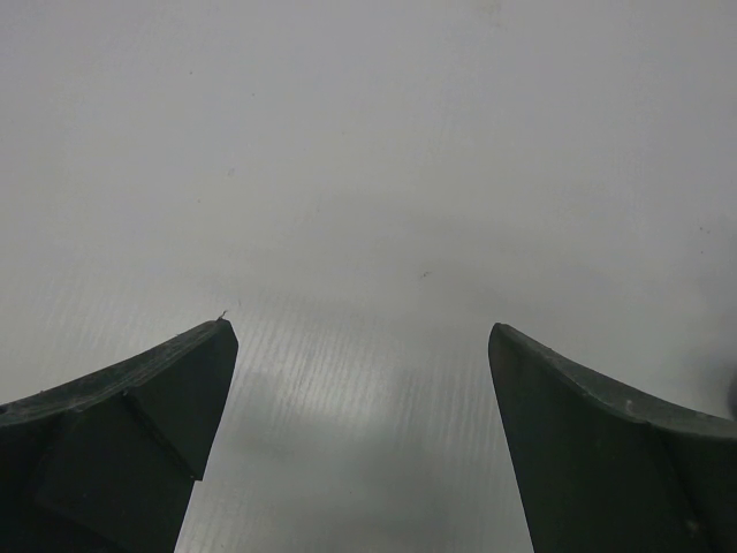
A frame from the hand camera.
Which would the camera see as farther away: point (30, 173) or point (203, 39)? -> Point (203, 39) is more distant.
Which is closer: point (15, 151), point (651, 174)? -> Pretty sure it's point (15, 151).
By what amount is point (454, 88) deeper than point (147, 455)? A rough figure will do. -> Looks like 20 cm.
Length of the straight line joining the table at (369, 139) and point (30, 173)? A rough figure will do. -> About 19 cm, straight-line.
